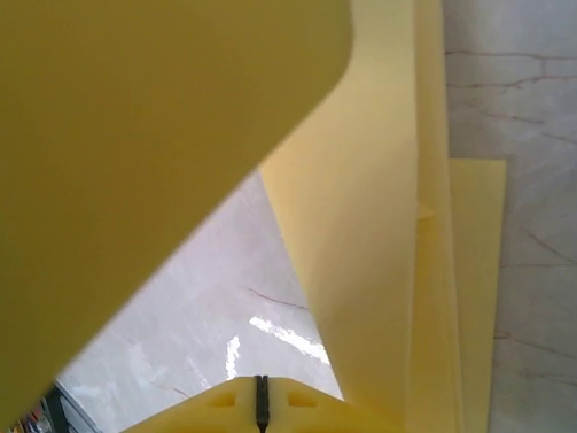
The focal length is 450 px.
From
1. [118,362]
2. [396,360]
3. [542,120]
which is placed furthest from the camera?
[118,362]

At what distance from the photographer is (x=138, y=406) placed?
0.666 feet

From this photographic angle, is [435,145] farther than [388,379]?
No

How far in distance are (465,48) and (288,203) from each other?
1.77 inches

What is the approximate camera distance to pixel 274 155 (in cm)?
9.6

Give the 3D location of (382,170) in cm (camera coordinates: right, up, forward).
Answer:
(1.6, 0.8, 8.0)

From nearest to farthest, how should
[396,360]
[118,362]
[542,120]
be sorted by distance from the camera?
1. [542,120]
2. [396,360]
3. [118,362]

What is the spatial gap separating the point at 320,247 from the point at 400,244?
19 mm

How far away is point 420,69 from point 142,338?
0.485 feet

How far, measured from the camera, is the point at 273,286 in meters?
0.112

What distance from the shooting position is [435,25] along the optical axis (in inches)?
2.68

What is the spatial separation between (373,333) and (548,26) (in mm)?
60

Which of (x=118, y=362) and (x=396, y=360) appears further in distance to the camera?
(x=118, y=362)

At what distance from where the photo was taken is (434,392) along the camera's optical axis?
8.7 centimetres

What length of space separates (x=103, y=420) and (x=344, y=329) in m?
0.216

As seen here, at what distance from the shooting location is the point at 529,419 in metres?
0.078

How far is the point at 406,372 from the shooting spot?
9.0cm

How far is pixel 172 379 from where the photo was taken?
0.552ft

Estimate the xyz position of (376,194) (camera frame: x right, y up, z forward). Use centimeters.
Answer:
(1.6, 0.4, 8.2)

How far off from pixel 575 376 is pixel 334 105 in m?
0.058

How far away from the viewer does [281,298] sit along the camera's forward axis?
0.111 m

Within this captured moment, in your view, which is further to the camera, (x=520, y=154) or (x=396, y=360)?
(x=396, y=360)

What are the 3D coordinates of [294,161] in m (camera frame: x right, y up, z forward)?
(0.001, 0.011, 0.093)
